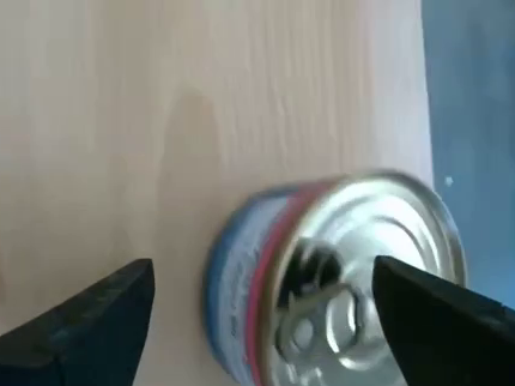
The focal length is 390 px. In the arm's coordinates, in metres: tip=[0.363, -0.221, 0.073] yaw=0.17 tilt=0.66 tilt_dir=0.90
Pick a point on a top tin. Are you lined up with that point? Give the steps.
Top tin: at (329, 331)
Where the gripper would land, going straight down: (238, 280)
Error right in the image ≈ 0.023 m
Error up in the image ≈ -0.014 m
Image right, in the arm's axes = (cos(yaw), sin(yaw)) = (cos(0.17), sin(0.17)) = (0.986, 0.169)
Image up, in the arm's axes = (-sin(yaw), cos(yaw)) = (-0.169, 0.986)
Move = error right * image right + error up * image up = 0.023 * (0.986, 0.169) + (-0.014) * (-0.169, 0.986) = (0.025, -0.010) m
New position = tip + move = (0.363, -0.221) + (0.025, -0.010) = (0.388, -0.231) m
Length of the move = sqrt(0.025^2 + (-0.010)^2) = 0.027 m
Lined up (within 0.02 m)? 0.027 >= 0.02, so no
